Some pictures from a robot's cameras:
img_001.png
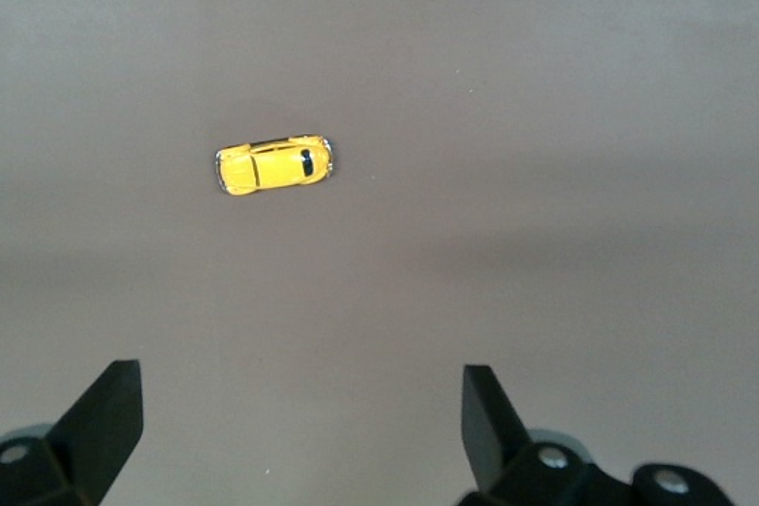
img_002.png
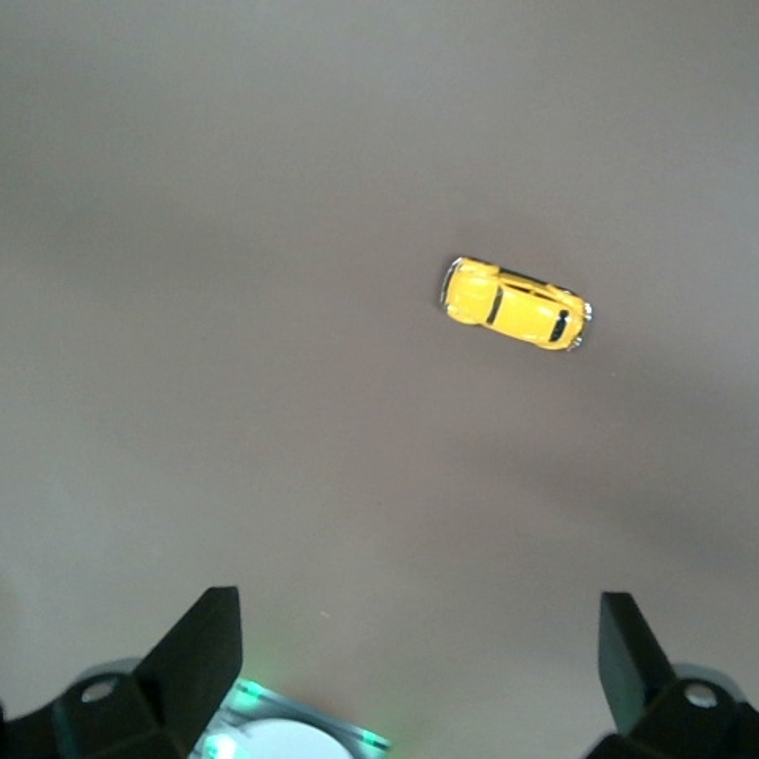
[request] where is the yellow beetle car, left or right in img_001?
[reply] left
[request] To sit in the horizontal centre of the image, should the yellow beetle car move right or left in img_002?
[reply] left
